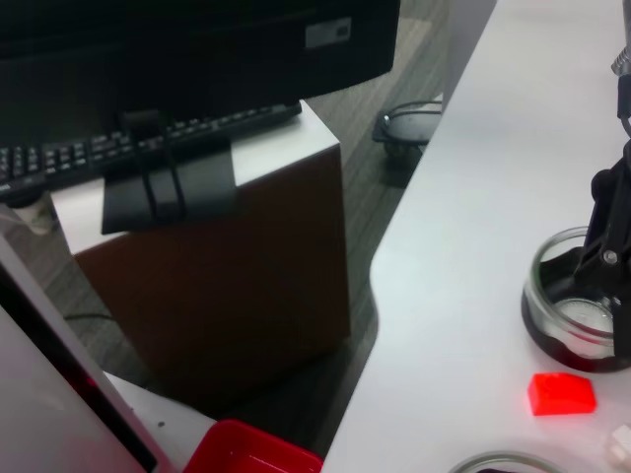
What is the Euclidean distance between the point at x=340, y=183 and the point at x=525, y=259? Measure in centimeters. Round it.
48 centimeters
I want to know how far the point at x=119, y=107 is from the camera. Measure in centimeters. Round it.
66 centimeters
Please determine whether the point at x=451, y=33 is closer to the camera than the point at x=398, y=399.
Nope
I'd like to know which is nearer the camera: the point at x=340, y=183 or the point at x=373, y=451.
The point at x=373, y=451
